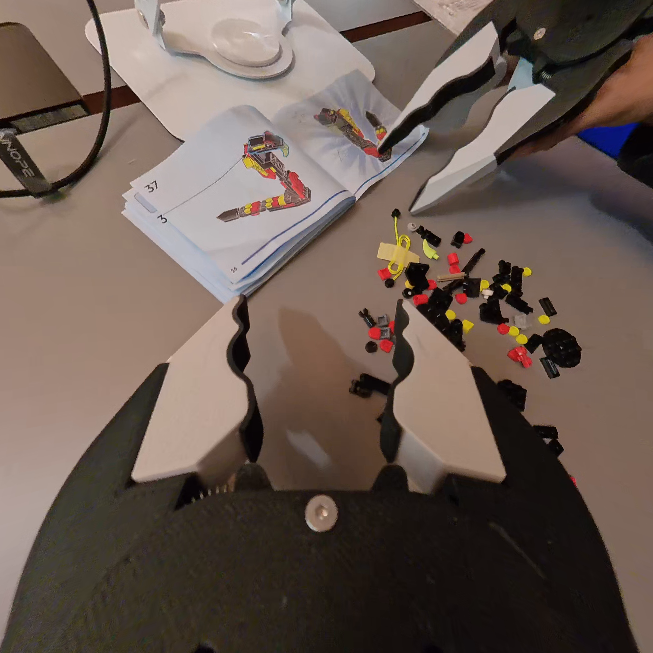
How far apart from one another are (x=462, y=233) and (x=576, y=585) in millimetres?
236

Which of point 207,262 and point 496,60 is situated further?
point 496,60

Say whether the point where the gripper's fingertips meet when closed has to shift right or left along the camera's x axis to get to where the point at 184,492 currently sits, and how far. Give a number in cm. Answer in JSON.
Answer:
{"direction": "left", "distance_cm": 3.0}

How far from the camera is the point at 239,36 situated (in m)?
0.251

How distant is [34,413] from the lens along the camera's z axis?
0.140 meters

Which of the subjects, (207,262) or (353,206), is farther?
(353,206)

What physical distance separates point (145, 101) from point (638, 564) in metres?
0.475

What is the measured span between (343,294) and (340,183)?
0.098 m

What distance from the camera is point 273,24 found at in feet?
0.897

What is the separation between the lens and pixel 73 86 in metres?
0.212

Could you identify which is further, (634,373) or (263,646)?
(634,373)

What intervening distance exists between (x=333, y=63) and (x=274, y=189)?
195 millimetres

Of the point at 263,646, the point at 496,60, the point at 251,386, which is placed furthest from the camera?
the point at 496,60

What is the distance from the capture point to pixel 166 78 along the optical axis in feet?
0.749

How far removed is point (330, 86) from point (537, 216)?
23.3 cm

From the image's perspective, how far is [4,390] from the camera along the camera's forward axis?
0.141m

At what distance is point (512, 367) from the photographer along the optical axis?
20.5 centimetres

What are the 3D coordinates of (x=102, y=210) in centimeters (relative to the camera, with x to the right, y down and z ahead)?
(-15.0, -7.7, 18.3)

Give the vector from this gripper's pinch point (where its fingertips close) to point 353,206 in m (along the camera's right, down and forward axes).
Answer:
(0.022, -0.085, 0.075)

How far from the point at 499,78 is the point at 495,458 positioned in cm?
28.1

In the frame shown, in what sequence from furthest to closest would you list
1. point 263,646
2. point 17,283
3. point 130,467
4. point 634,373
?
1. point 634,373
2. point 17,283
3. point 130,467
4. point 263,646

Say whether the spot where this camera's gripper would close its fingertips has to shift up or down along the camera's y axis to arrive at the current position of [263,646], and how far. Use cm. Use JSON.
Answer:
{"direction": "down", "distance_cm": 5.8}

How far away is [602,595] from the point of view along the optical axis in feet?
0.145

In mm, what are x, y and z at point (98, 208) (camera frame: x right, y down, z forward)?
(-152, -79, 183)

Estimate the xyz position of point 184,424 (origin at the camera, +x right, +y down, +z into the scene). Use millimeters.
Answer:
(-36, 25, 70)

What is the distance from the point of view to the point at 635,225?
11.47 inches

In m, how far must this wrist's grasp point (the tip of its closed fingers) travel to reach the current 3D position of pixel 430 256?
0.116
